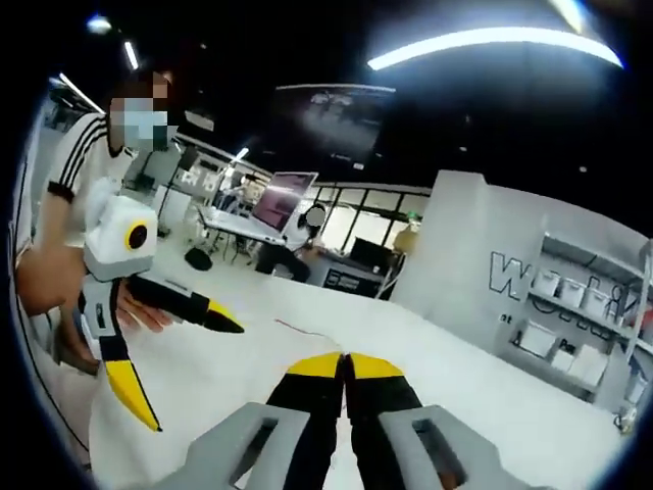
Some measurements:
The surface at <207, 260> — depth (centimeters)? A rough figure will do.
~50 cm

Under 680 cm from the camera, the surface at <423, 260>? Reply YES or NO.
YES

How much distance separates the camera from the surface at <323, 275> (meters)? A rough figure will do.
~2.43 m

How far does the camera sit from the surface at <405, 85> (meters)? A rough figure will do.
~1.78 m

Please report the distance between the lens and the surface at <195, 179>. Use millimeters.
~4362 mm

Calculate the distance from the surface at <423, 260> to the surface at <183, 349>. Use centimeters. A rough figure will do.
~303 cm

